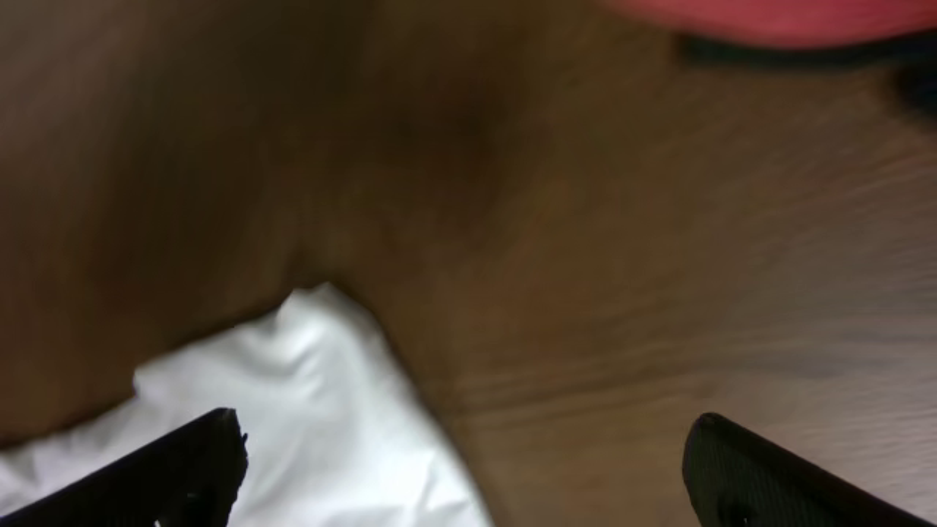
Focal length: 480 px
EE-frame vertical error the white cloth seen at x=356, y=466:
down: 0.15 m
viewer distance to the white cloth:
0.27 m
gripper aim correction toward the red garment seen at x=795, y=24:
right: 0.12 m and up: 0.08 m
the white cloth horizontal side vs hand:
left
